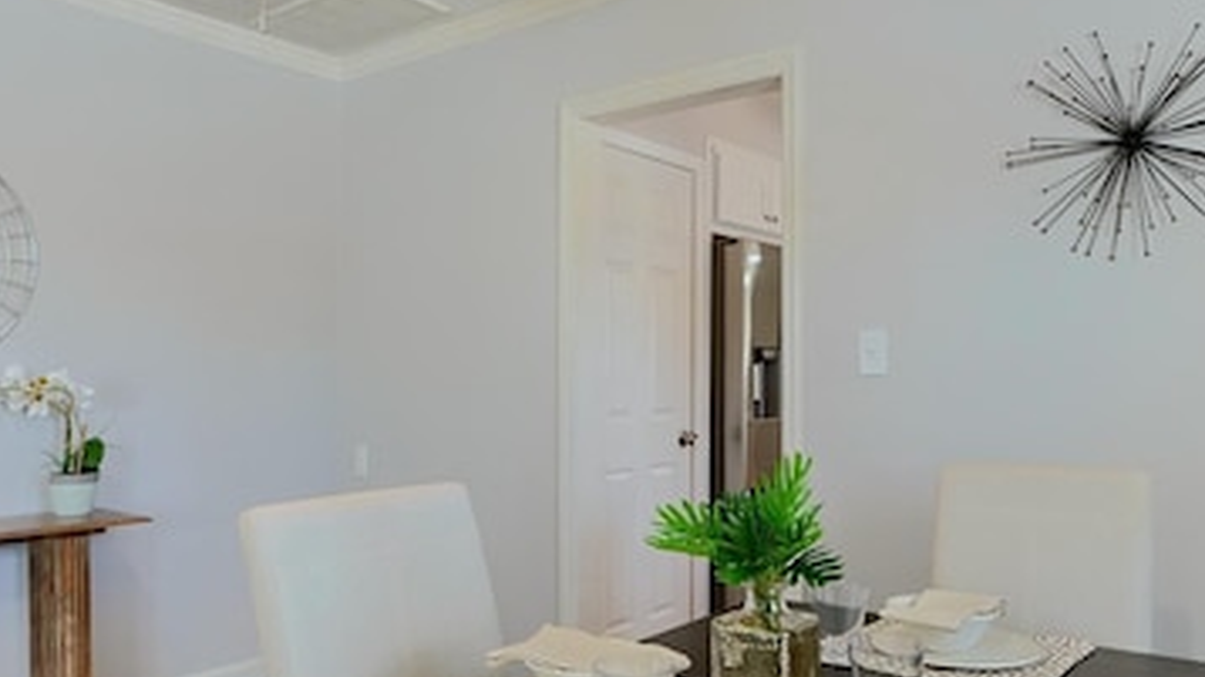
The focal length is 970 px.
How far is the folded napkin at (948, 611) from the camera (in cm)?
155.5
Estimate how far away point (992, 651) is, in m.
1.527
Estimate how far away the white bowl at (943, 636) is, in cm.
153.8
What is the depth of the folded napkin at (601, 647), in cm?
132.9
